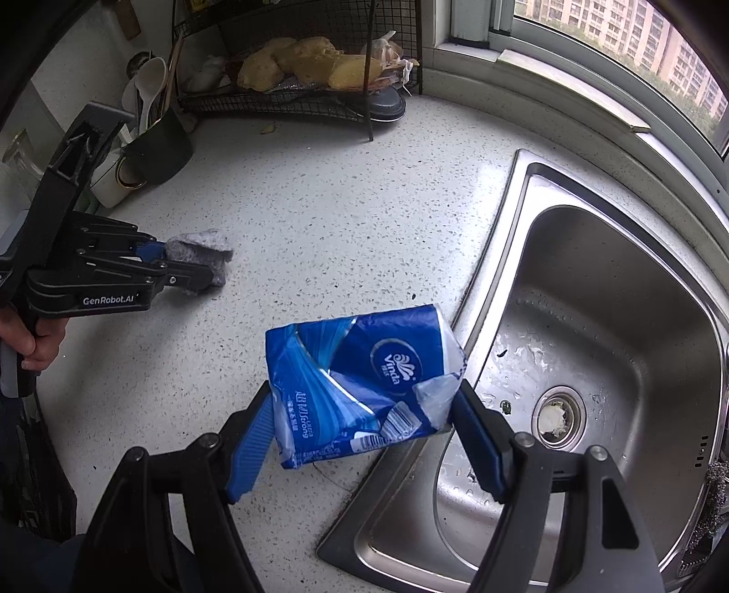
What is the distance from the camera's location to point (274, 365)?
10.2 cm

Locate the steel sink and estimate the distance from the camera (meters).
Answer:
(606,319), 0.315 meters

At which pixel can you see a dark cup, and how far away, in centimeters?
(159, 151), 24.3 centimeters

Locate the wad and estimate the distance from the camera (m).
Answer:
[200,251], 0.183 m

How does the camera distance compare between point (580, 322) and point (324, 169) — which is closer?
point (324, 169)

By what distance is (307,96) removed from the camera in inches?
9.73

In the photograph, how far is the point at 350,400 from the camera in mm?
100

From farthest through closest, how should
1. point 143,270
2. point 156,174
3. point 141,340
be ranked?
point 156,174 > point 141,340 > point 143,270

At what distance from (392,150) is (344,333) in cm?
23.0

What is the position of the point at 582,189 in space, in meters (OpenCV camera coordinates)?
(0.241, -0.136, 0.219)

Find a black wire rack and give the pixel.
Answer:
[318, 105]

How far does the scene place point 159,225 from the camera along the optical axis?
0.822ft

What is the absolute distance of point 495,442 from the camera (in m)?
0.07

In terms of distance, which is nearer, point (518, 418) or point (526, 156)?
point (526, 156)

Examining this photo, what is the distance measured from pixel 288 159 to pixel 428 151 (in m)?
0.15

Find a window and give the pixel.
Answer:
(638,41)

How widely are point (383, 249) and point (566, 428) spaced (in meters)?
0.40

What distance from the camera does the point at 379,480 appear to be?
0.473 ft

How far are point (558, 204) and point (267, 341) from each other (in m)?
0.29

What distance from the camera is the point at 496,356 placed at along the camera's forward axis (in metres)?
0.36

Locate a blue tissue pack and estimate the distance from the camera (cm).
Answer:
(359, 383), 10.3 cm

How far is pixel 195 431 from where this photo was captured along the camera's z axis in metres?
0.17

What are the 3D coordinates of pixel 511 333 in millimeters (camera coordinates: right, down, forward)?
(213, 34, 372)
